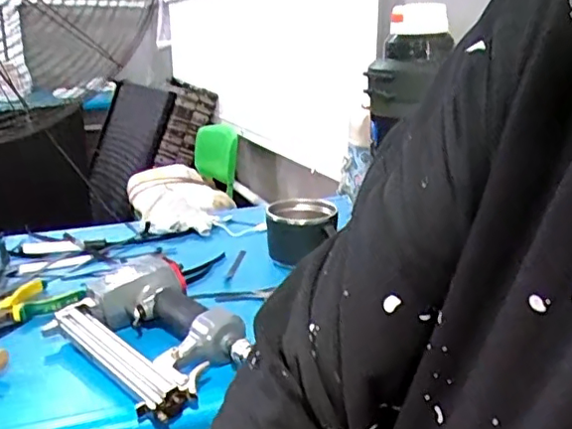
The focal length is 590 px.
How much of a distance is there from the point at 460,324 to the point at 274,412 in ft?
0.34

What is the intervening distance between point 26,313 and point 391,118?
552mm

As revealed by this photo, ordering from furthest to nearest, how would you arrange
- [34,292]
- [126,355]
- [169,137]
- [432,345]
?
1. [169,137]
2. [34,292]
3. [126,355]
4. [432,345]

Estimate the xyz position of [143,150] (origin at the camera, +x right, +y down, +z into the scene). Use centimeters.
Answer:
(-63.9, -28.7, 264.4)

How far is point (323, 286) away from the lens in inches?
11.17

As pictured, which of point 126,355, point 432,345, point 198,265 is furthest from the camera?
point 198,265

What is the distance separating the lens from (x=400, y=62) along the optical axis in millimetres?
819

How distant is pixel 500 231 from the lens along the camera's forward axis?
0.20 metres

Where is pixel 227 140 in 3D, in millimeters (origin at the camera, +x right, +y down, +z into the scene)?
(-197, -250, 1998)

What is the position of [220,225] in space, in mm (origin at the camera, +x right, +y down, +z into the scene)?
(-116, 20, 1047)

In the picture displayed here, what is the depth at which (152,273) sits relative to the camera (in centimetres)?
70.4

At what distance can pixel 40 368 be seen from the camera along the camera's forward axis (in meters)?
0.60

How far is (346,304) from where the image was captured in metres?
0.25

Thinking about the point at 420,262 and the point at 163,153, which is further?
the point at 163,153

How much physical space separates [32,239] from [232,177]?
3.735ft

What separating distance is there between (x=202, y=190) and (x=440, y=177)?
74.37 inches

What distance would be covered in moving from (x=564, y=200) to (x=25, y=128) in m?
1.14

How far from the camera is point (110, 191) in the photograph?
2550 mm

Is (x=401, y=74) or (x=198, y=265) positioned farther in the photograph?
(x=198, y=265)

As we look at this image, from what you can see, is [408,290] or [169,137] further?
[169,137]

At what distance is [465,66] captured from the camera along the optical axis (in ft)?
0.74

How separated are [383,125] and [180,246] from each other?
1.254 feet

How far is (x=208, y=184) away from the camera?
2138 mm
